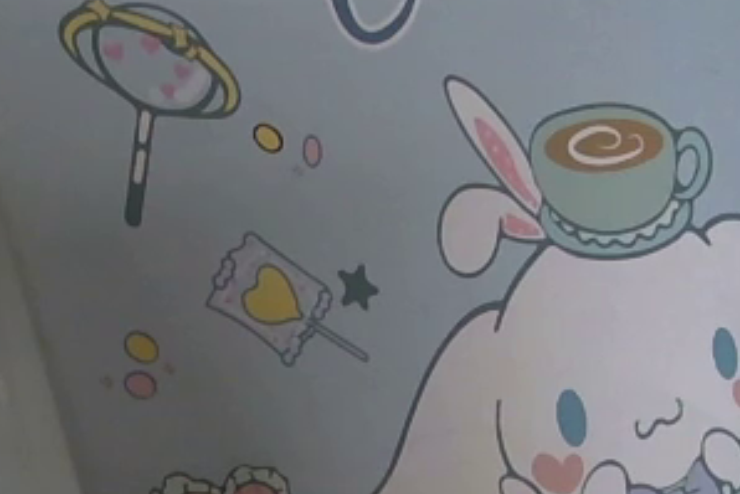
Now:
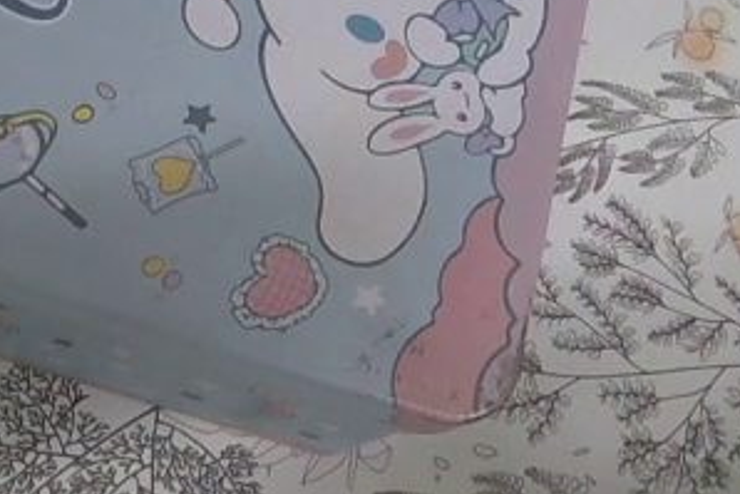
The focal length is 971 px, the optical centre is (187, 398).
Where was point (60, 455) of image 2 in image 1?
out of view
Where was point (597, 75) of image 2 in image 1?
hidden
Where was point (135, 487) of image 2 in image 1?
out of view
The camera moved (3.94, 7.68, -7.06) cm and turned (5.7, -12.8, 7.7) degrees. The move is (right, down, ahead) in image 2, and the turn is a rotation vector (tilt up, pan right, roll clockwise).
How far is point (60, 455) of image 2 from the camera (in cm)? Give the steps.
In image 1: out of view, so can't triangulate
Estimated depth ≈ 23.8 cm
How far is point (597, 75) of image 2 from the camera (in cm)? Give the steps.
In image 1: hidden, so can't triangulate
Estimated depth ≈ 29.1 cm
